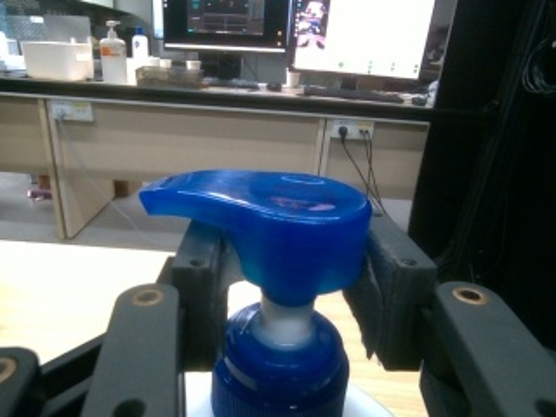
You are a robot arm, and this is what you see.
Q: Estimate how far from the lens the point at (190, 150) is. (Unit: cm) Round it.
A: It's 163 centimeters away.
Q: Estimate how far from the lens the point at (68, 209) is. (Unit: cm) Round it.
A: It's 177 centimeters away.
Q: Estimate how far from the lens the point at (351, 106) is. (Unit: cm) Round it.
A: It's 113 centimeters away.
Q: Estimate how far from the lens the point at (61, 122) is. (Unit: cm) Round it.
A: It's 158 centimeters away.
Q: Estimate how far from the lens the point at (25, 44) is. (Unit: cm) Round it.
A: It's 149 centimeters away.
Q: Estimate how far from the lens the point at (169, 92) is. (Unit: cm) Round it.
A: It's 110 centimeters away.
